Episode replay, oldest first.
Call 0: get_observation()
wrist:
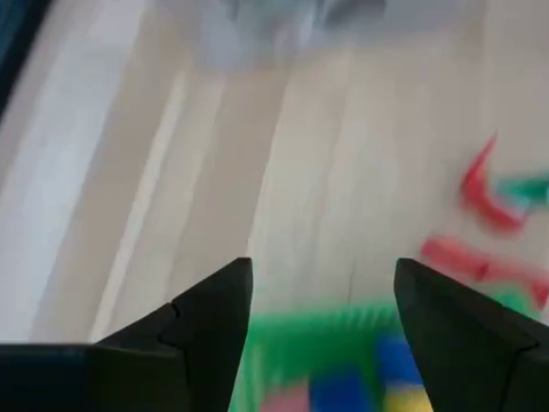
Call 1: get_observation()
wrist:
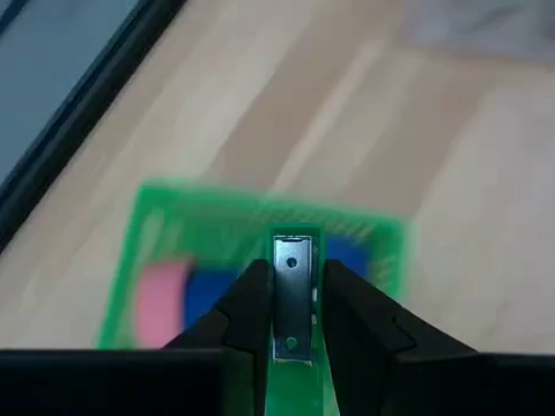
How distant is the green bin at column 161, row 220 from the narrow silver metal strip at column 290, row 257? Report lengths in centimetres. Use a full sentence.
The narrow silver metal strip at column 290, row 257 and the green bin at column 161, row 220 sit about 18.8 cm from each other.
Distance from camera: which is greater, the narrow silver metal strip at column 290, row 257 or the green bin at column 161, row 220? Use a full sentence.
When the narrow silver metal strip at column 290, row 257 and the green bin at column 161, row 220 are compared by camera distance, the farther is the green bin.
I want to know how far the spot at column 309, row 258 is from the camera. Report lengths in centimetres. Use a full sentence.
From the viewpoint of this photo, the spot at column 309, row 258 is 10.0 cm away.
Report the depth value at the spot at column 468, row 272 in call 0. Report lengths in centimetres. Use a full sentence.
The spot at column 468, row 272 in call 0 sits 22.2 cm from the camera.
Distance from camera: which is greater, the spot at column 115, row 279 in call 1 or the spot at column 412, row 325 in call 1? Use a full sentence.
Out of the spot at column 115, row 279 in call 1 and the spot at column 412, row 325 in call 1, the one further from the camera is the spot at column 115, row 279 in call 1.
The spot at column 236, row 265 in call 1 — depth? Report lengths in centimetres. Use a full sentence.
The spot at column 236, row 265 in call 1 is at a depth of 25.4 cm.
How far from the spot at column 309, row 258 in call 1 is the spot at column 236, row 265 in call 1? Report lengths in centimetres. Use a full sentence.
Going straight from the spot at column 236, row 265 in call 1 to the spot at column 309, row 258 in call 1 covers 16.1 cm.
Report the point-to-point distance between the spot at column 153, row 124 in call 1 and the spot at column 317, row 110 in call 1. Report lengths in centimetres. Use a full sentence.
The spot at column 317, row 110 in call 1 lies at a distance from the spot at column 153, row 124 in call 1 of about 12.6 cm.
